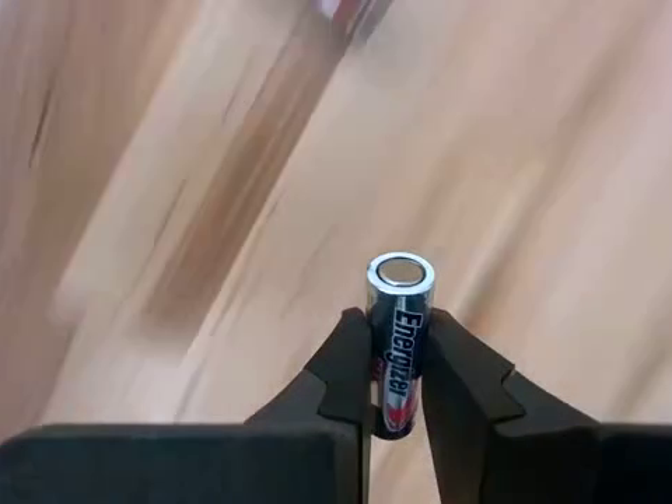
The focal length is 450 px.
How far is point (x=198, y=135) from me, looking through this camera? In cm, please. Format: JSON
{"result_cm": 14.8}
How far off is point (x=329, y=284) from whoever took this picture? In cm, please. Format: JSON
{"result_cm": 16.7}
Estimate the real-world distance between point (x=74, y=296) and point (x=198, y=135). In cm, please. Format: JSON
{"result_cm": 6.5}
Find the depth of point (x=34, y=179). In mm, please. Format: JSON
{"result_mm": 139}
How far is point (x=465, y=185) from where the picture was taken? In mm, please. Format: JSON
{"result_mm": 173}
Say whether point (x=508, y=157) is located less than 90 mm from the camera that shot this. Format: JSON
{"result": false}
